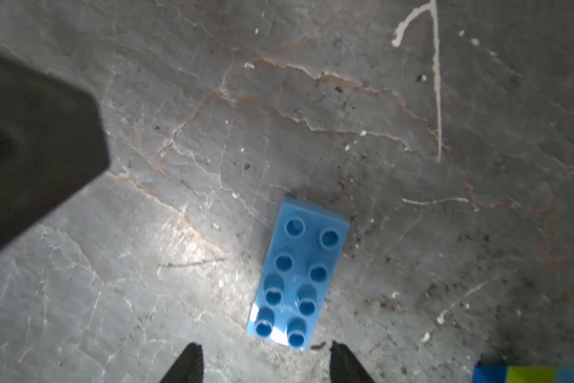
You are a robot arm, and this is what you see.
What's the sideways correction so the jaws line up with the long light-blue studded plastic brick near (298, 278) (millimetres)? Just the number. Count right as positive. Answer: +12
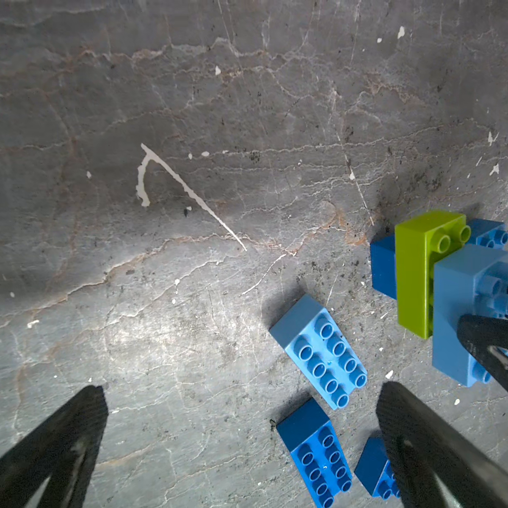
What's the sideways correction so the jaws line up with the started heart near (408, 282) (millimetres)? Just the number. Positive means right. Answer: +97
